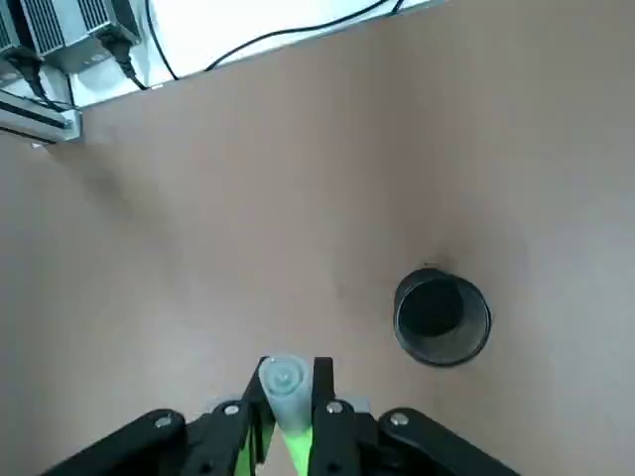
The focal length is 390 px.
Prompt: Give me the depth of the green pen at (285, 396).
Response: 116 millimeters.

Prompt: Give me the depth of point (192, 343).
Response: 515 millimeters.

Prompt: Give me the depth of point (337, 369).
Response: 478 millimeters.

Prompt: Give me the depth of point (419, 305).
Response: 430 millimeters.

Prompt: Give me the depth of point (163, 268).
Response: 522 millimeters.

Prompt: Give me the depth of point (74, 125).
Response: 540 millimeters.

